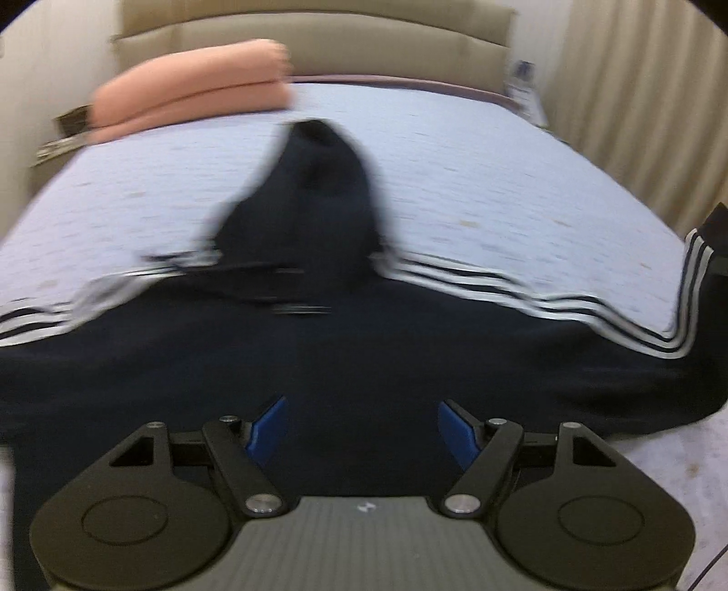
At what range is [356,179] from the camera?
37.8cm

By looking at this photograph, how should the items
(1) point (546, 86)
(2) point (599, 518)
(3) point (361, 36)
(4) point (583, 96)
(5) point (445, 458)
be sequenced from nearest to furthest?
(2) point (599, 518)
(5) point (445, 458)
(3) point (361, 36)
(4) point (583, 96)
(1) point (546, 86)

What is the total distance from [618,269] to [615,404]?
308 mm

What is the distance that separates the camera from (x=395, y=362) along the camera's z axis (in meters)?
0.24

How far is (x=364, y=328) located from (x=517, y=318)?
0.14 m

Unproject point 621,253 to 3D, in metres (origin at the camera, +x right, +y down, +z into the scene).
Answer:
(0.454, -0.120, 0.467)

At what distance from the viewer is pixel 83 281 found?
28.1cm

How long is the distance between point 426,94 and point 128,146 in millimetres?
1098

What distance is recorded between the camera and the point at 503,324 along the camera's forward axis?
0.919 feet

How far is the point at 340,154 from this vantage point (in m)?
0.41

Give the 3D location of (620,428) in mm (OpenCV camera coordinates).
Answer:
(222, 93, 222)

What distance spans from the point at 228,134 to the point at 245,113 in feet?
0.59

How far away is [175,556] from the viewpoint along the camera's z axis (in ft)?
0.13

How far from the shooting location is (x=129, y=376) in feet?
0.67

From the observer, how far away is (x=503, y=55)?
4.118 ft

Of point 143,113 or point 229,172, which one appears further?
point 143,113

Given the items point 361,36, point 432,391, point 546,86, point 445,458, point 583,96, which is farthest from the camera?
point 546,86

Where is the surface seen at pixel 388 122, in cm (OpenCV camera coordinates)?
(5.8, -49.3, 73.8)

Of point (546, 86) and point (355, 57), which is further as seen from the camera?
point (546, 86)

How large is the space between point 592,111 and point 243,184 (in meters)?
1.97

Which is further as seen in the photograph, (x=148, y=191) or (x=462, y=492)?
(x=148, y=191)

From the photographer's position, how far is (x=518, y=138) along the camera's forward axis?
85.6 cm

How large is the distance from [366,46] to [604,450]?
5.287ft
